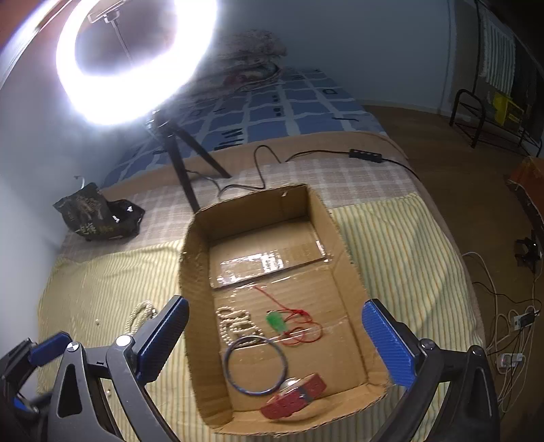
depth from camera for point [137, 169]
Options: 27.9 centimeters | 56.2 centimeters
56.2 centimeters
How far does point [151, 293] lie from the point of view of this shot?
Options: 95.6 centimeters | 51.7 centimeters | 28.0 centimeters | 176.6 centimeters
28.0 centimeters
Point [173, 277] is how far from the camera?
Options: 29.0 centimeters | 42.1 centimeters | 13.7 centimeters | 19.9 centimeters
29.0 centimeters
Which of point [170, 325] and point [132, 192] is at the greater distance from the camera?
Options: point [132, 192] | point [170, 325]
point [132, 192]
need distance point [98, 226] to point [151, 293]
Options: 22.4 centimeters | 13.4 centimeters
22.4 centimeters
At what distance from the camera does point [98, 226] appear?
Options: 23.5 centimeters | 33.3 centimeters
33.3 centimeters
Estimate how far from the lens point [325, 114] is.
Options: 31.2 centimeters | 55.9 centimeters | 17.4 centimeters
55.9 centimeters
